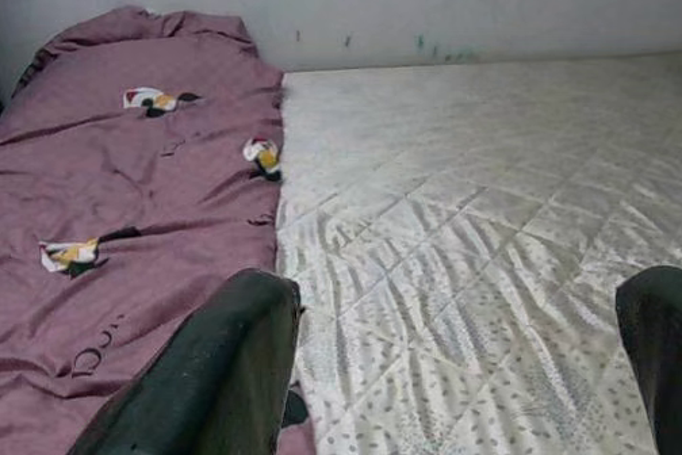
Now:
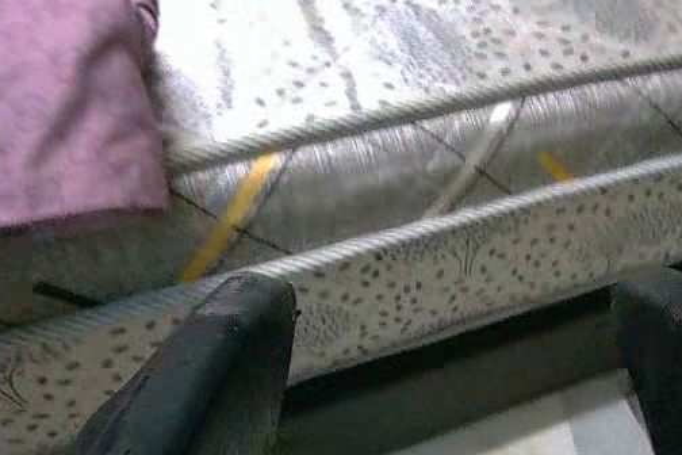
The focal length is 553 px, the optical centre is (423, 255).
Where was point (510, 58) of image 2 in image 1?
out of view
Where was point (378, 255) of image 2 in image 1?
out of view
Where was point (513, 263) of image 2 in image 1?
out of view
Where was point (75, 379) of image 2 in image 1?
out of view
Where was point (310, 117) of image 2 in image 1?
out of view
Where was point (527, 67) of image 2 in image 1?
out of view
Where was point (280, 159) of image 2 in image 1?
out of view
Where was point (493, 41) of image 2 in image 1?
out of view
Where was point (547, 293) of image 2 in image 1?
out of view
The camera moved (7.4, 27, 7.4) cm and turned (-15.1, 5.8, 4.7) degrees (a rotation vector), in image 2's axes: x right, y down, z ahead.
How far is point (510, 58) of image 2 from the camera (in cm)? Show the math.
Same point in image 1: out of view, so can't triangulate
Estimated depth ~ 36.7 cm
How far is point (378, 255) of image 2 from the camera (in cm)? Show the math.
Same point in image 1: out of view, so can't triangulate
Estimated depth ~ 34.8 cm
